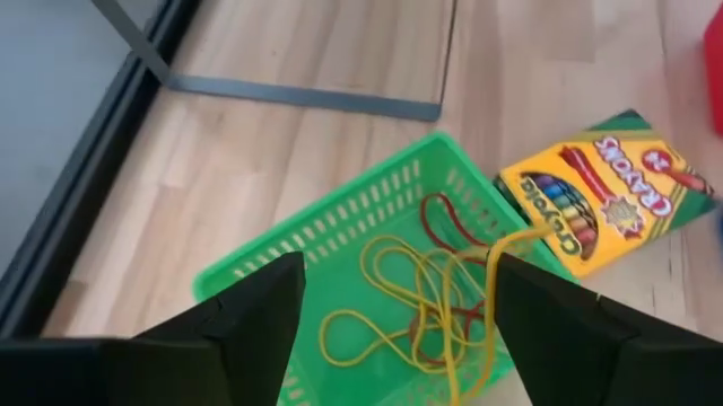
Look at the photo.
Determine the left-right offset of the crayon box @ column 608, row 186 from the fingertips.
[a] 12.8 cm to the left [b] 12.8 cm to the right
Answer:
[b]
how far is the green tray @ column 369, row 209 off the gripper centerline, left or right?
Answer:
0.7 cm to the left.
